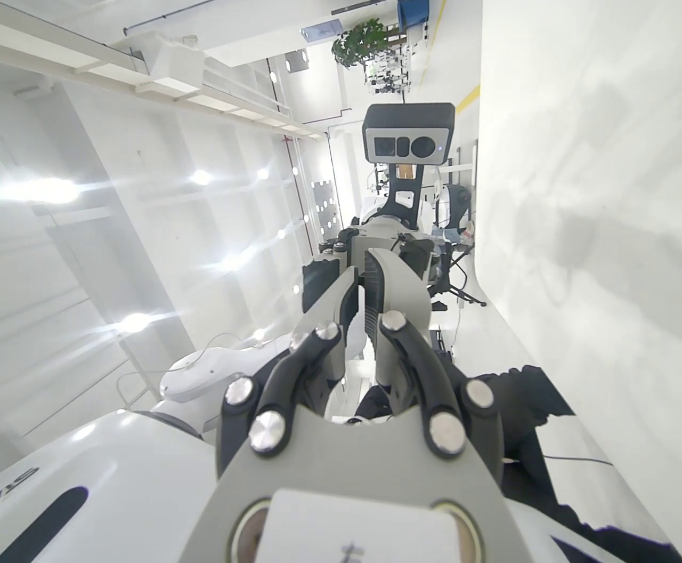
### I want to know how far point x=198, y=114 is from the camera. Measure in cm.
Approx. 453.4 cm.

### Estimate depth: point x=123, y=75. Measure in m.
Approx. 3.417 m.

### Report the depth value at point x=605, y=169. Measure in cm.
Approx. 17.2 cm.

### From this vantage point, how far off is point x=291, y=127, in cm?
Approx. 615.2 cm.

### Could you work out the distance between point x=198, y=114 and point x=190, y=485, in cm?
Approx. 601.9 cm.

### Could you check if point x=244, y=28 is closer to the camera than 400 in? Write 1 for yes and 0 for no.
1

